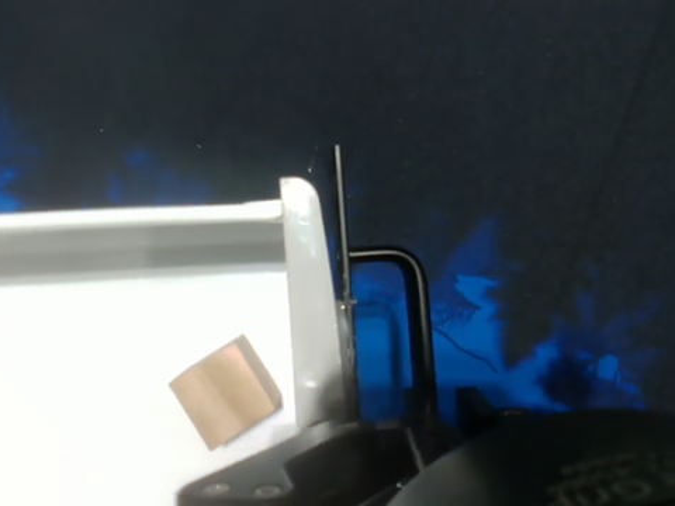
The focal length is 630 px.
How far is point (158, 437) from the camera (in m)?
0.266
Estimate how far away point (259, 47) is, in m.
0.375
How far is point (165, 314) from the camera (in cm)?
26.6
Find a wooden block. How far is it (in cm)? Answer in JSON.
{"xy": [227, 391], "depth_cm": 24.0}
